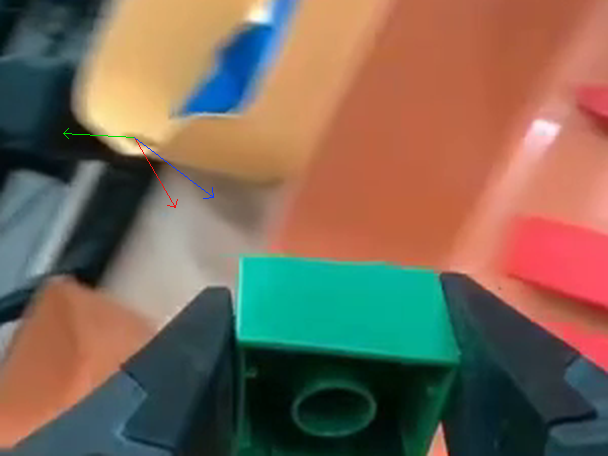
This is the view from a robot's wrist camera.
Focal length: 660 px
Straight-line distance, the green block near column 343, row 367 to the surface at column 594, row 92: 25.8 cm.
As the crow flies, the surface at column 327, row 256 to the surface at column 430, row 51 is 10.8 cm.
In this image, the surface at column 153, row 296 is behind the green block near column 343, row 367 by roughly 48.4 cm.
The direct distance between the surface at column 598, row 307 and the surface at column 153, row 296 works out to 39.3 cm.
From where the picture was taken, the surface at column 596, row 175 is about 32.2 cm away.
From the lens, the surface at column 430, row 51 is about 31.1 cm away.
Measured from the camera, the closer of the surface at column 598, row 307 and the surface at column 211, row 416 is the surface at column 211, row 416.
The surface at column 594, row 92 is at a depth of 30.7 cm.
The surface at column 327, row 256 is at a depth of 31.6 cm.
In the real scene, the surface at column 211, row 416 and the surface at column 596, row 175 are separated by 28.9 cm, point to point.
